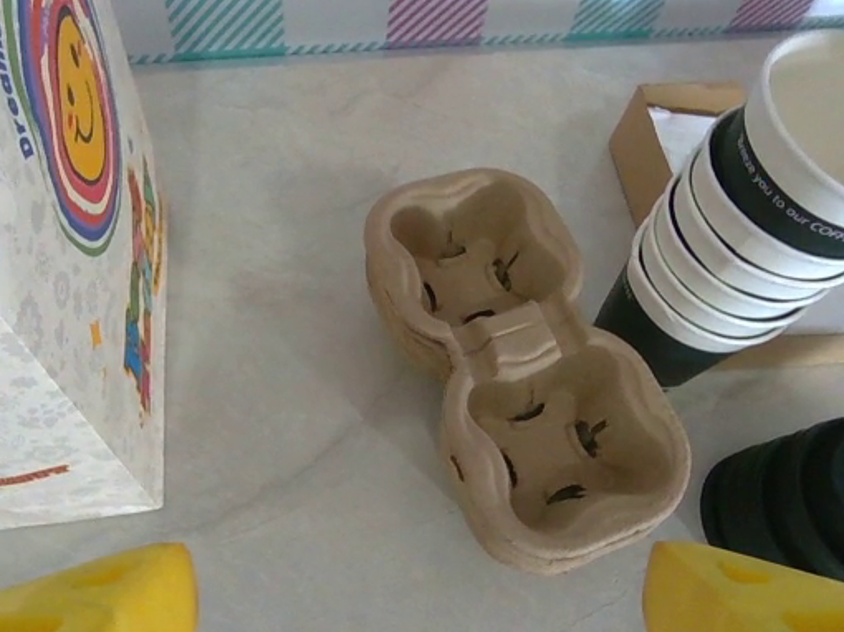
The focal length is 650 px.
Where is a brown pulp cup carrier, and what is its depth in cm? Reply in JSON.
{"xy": [565, 445], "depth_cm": 34.7}
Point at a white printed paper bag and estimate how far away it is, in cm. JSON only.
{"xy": [32, 215], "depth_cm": 18.6}
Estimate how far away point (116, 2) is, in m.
0.476
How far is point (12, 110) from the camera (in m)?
0.177
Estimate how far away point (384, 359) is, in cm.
40.6
